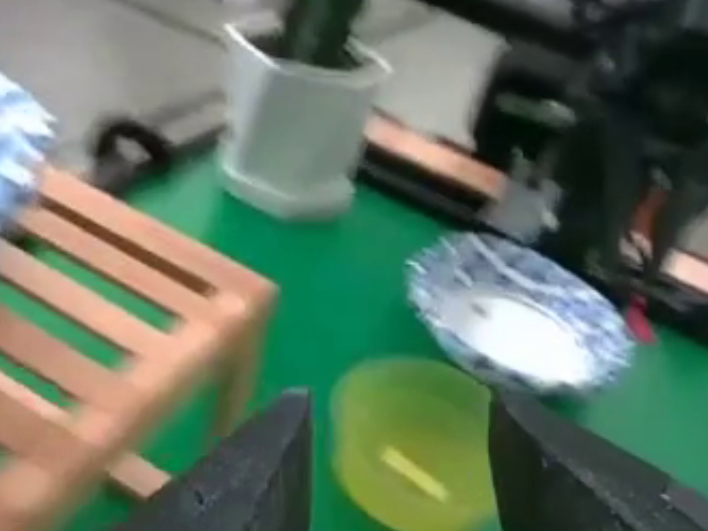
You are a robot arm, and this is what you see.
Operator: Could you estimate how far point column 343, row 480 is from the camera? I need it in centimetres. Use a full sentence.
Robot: The camera is separated from point column 343, row 480 by 42.0cm.
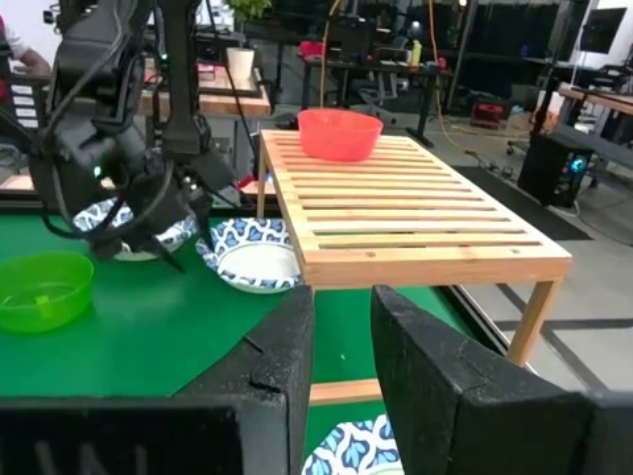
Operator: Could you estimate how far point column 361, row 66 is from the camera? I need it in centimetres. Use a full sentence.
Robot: The camera is separated from point column 361, row 66 by 176.8cm.
